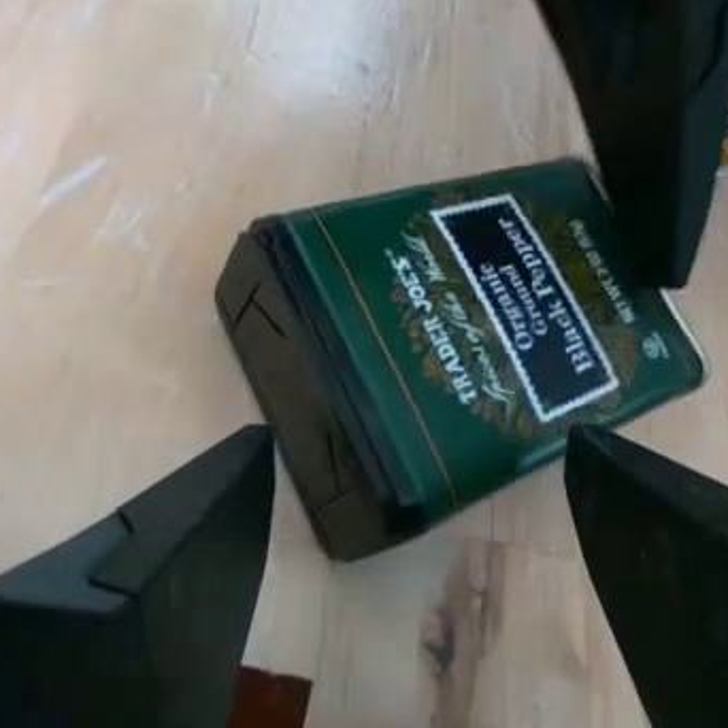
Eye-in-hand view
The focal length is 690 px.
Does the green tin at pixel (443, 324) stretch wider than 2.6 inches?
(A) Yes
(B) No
(B) No
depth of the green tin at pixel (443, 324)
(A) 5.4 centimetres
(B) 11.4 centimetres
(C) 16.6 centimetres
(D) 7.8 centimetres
(B) 11.4 centimetres
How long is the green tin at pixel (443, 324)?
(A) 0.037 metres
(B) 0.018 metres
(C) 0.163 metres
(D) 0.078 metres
(D) 0.078 metres
